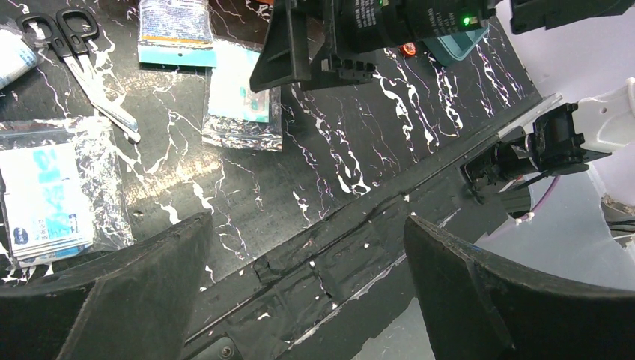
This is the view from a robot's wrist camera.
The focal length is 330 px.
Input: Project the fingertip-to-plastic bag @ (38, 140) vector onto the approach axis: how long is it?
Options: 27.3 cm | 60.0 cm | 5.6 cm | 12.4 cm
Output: 12.4 cm
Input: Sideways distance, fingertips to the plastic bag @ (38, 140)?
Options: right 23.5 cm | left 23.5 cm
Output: left 23.5 cm
